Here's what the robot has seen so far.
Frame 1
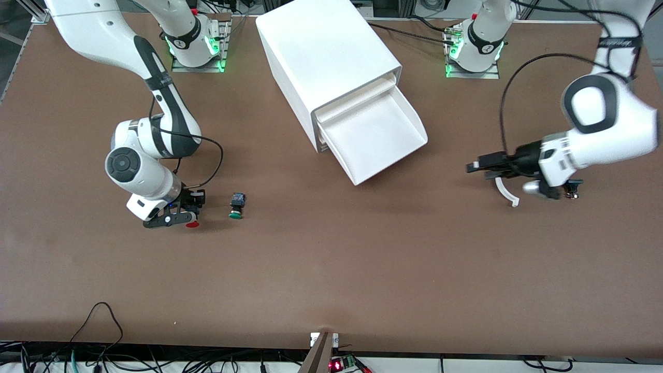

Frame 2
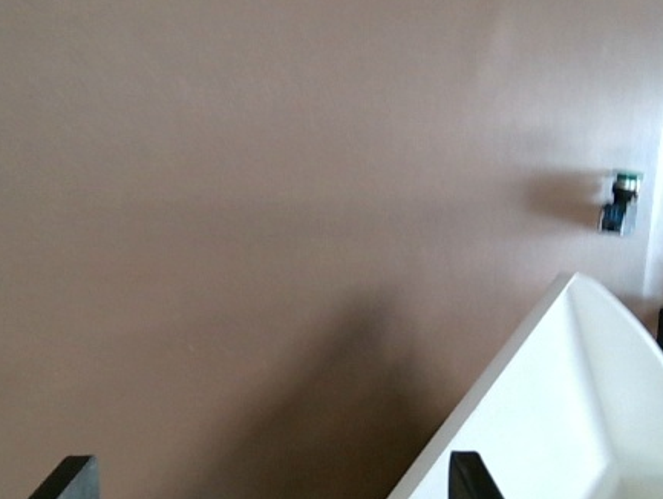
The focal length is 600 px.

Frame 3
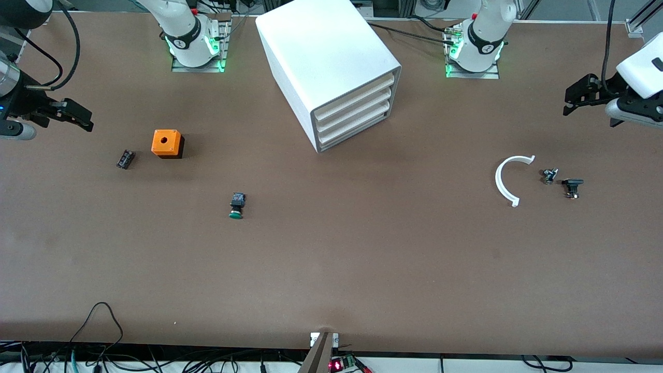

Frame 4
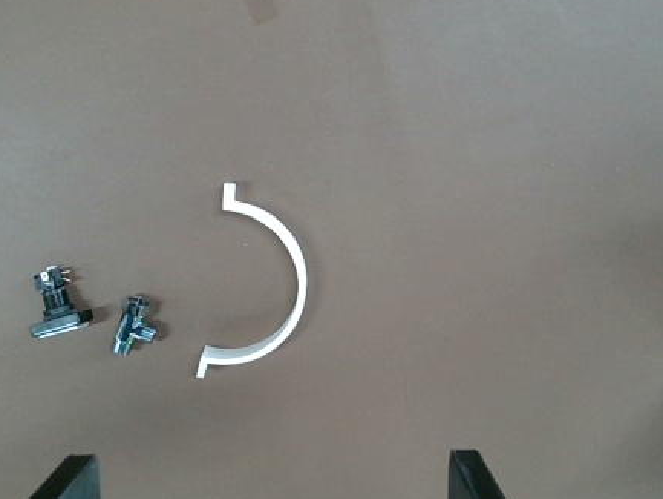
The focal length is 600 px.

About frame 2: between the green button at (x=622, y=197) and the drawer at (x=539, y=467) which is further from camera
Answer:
The green button is the more distant one.
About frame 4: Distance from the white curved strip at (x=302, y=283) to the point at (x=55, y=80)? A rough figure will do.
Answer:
Around 12 inches.
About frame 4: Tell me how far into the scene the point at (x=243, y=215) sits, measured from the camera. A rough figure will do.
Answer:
Maybe 23 inches.
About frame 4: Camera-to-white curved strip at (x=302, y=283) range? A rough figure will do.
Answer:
About 23 inches from the camera.
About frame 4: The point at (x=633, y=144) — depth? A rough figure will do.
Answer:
23 inches.
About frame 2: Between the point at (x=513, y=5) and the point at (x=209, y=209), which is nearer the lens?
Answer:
Pretty sure it's the point at (x=209, y=209).
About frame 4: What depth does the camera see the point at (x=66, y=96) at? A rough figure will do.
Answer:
22 inches.
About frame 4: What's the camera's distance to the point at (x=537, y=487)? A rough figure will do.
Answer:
Somewhere near 25 inches.
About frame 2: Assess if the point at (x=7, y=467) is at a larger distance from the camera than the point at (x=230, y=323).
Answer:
No.
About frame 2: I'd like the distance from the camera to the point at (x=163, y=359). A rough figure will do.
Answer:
It's roughly 15 inches from the lens.
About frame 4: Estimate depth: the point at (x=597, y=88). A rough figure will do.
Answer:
Close to 22 inches.
